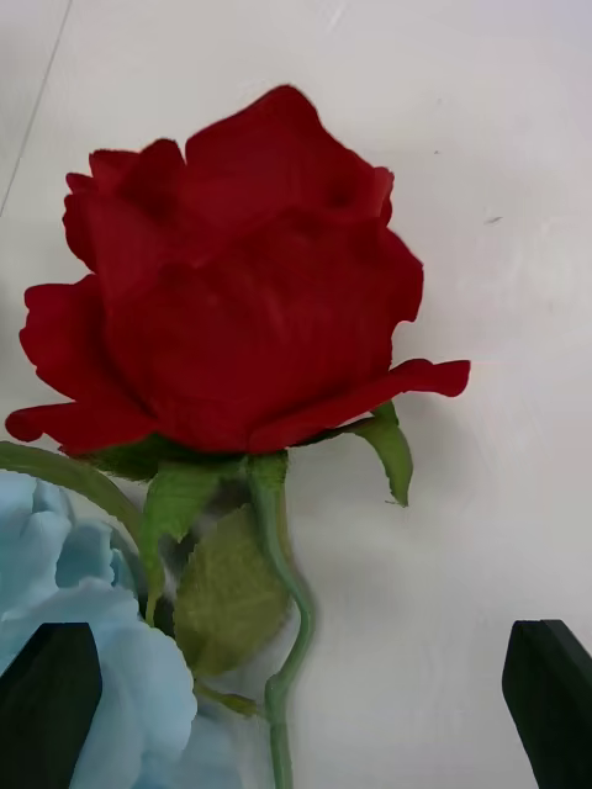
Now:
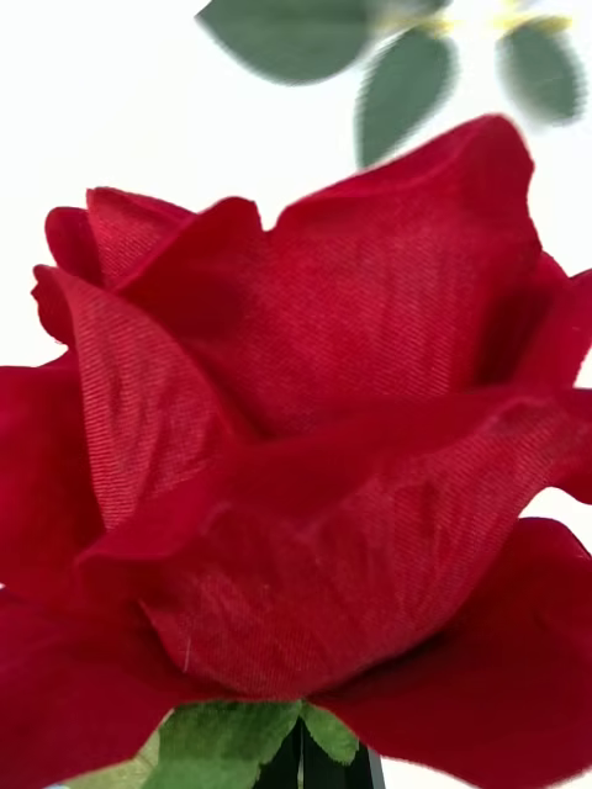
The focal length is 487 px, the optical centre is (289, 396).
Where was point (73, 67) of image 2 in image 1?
out of view
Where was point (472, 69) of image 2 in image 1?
out of view
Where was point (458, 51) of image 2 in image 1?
out of view
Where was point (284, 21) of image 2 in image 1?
out of view
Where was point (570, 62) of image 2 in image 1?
out of view
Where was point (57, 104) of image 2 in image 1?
out of view
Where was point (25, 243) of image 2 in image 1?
out of view
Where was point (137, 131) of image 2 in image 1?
out of view
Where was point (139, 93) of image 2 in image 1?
out of view
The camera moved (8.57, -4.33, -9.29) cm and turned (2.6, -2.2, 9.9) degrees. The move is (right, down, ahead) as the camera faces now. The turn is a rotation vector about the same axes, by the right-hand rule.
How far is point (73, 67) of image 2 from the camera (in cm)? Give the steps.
In image 1: out of view, so can't triangulate
Depth by eye ≈ 22.3 cm
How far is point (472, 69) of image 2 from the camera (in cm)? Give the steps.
In image 1: out of view, so can't triangulate
Depth by eye ≈ 19.6 cm
